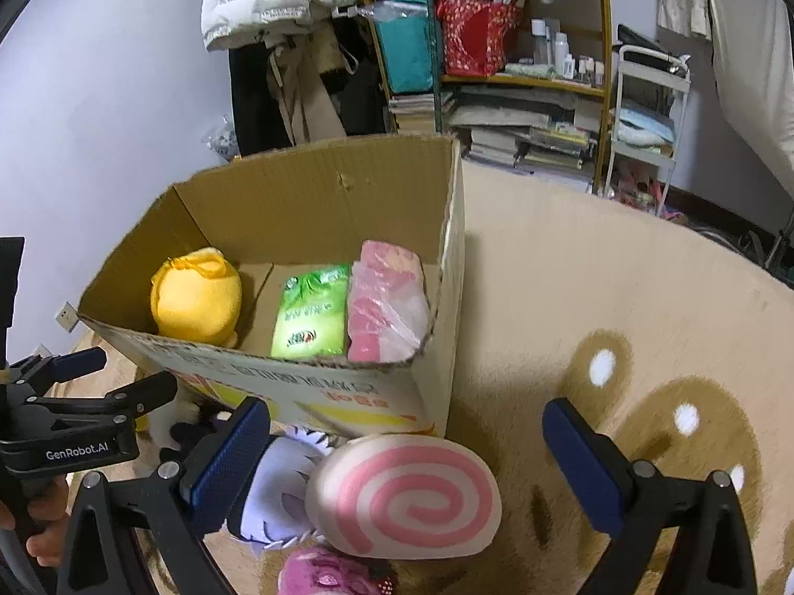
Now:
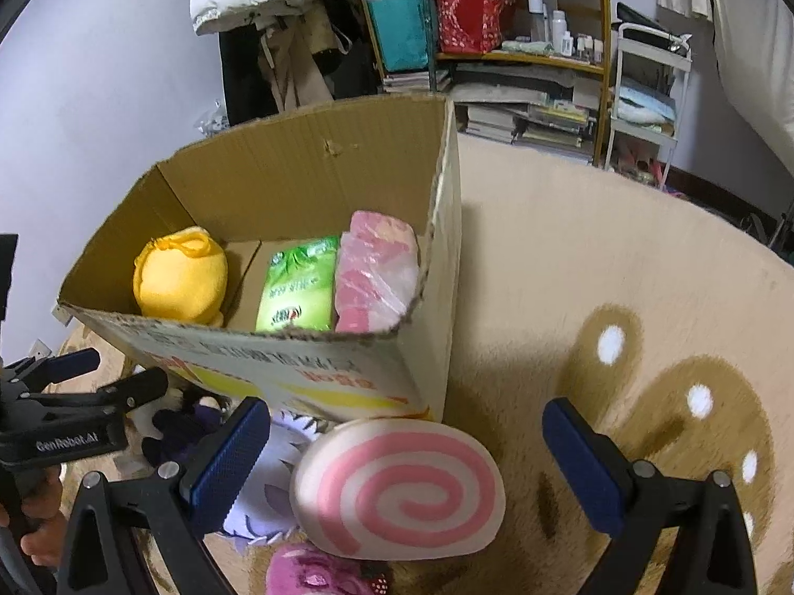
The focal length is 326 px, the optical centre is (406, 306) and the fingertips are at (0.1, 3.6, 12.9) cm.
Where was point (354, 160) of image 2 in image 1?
[366, 194]
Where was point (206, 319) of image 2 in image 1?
[221, 338]
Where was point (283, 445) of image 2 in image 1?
[298, 458]
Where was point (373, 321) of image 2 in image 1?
[384, 346]
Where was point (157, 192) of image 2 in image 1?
[173, 213]
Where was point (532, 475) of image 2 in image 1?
[526, 488]
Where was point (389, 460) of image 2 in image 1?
[399, 470]
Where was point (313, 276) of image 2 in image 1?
[327, 302]
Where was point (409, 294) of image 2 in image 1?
[419, 325]
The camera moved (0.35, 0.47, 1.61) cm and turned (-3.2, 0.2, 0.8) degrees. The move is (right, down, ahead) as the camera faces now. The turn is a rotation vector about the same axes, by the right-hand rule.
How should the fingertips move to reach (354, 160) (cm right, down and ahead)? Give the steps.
Match in image 1: (366, 194)
Lens distortion: too large to triangulate
Estimated depth ≈ 18.7 cm
Right of the camera ≈ -3.2 cm
Down from the camera ≈ -9.1 cm
From the fingertips = (right, down, depth) − fingertips = (-3.2, -9.1, 18.7) − (0.1, 3.6, 12.9) = (-3.3, -12.7, 5.8) cm
Between the fingers? no
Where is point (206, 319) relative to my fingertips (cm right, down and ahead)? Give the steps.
Match in image 1: (221, 338)
Lens distortion: too large to triangulate
Estimated depth ≈ 20.1 cm
Right of the camera ≈ -14.3 cm
Down from the camera ≈ 0.9 cm
From the fingertips = (right, down, depth) − fingertips = (-14.3, 0.9, 20.1) − (0.1, 3.6, 12.9) = (-14.4, -2.7, 7.2) cm
Between the fingers? no
